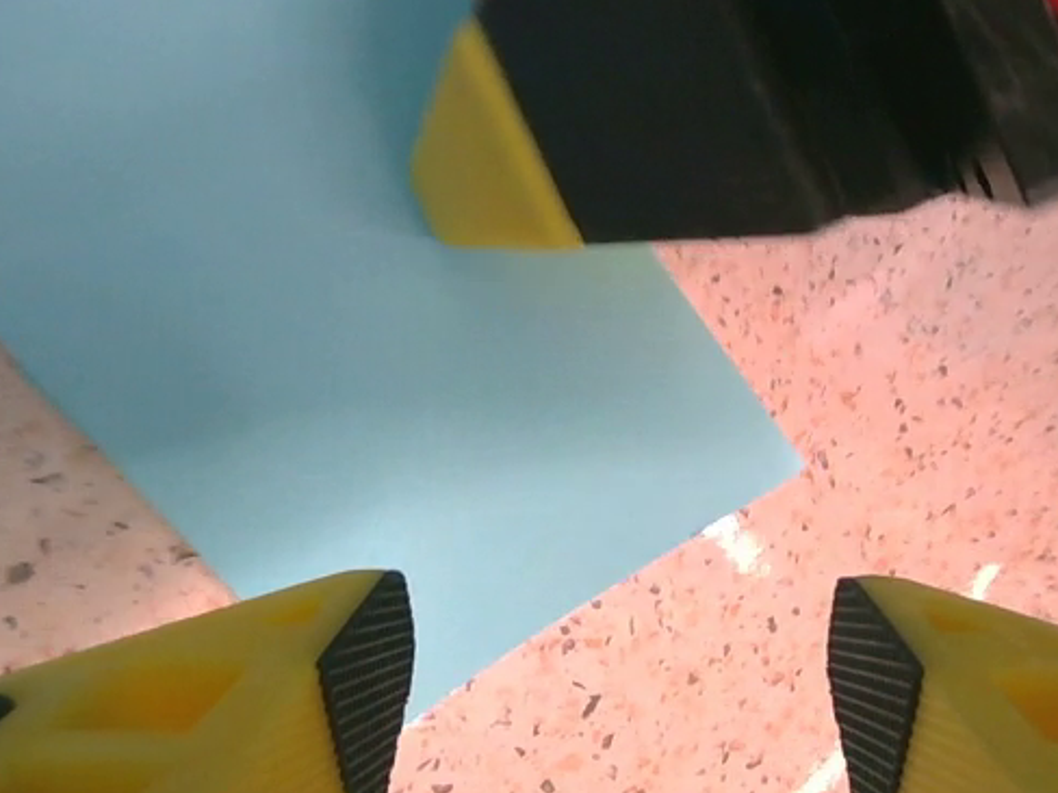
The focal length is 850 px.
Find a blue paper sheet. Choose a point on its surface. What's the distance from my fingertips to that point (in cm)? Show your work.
Where the fingertips would meet: at (620, 614), depth ≈ 9.3 cm
Blue paper sheet: at (187, 7), depth ≈ 15.3 cm
Forward = object depth - fingertip depth = 15.3 - 9.3 = 6.0 cm
Right of the fingertips ≈ -7.8 cm
Down from the fingertips ≈ -8.8 cm
Distance = √(forward² + right² + down²) = √(6.0² + (-7.8)² + (-8.8)²) = 13.2 cm
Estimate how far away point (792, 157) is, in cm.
10.6
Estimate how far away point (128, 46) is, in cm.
14.8
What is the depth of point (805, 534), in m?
0.21
